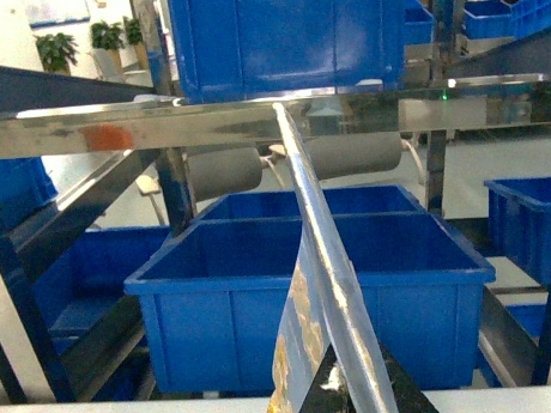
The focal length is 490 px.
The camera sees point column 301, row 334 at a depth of 14 cm.
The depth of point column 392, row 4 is 68 cm.
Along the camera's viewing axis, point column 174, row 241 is 82 cm out.
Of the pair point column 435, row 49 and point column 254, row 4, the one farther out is point column 435, row 49.
